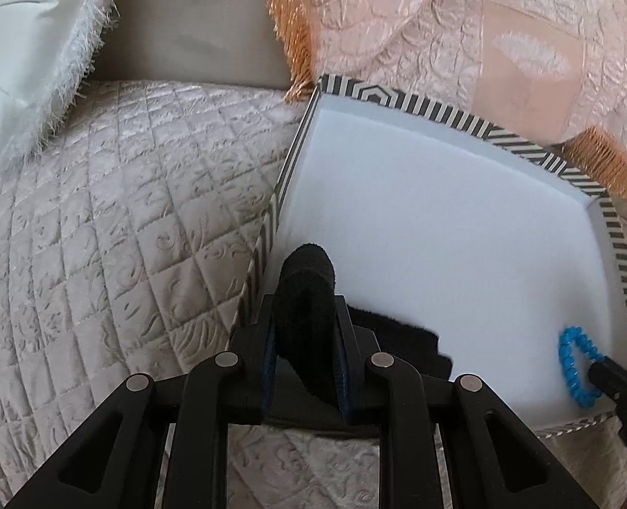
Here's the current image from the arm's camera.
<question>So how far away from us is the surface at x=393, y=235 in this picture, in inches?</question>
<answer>roughly 6.9 in</answer>
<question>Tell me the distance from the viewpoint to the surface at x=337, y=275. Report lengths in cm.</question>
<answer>roughly 16.1 cm</answer>
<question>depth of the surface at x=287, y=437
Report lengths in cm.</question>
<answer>roughly 12.3 cm</answer>
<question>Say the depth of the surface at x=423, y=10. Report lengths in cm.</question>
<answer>roughly 15.9 cm</answer>
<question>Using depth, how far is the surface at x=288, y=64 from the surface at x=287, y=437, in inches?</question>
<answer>roughly 11.1 in</answer>
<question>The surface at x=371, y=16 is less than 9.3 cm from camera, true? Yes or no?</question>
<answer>no</answer>
